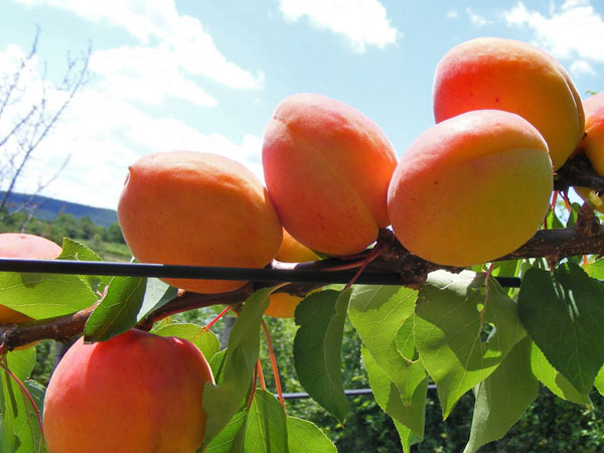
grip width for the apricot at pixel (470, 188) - 4.8cm
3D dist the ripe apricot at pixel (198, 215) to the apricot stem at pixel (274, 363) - 8.0cm
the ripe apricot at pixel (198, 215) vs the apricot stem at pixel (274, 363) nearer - the ripe apricot
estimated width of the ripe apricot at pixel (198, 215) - 4.9cm
